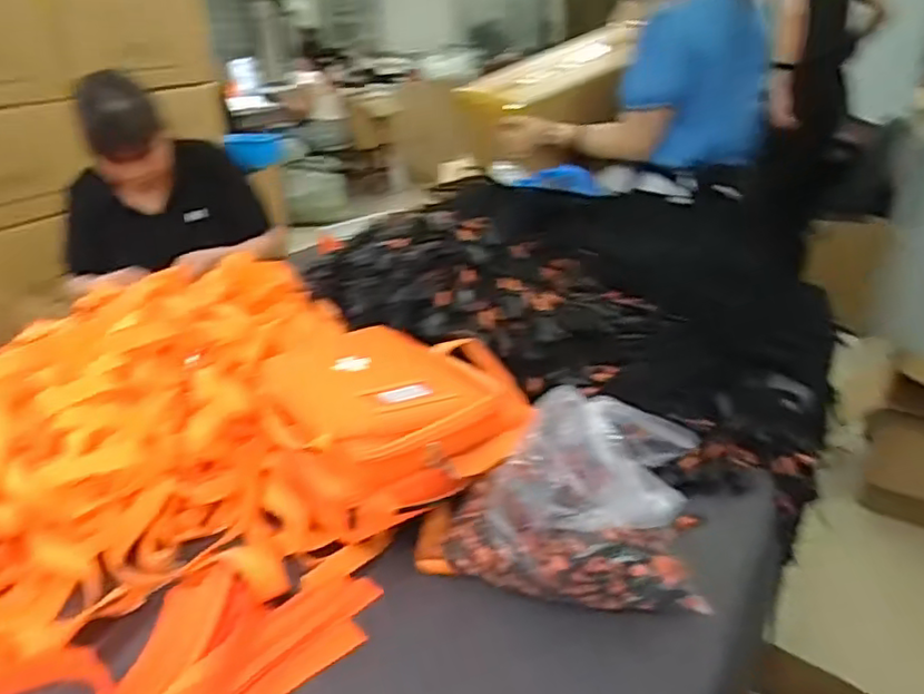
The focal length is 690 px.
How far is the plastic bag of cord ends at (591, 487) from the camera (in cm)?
68.1
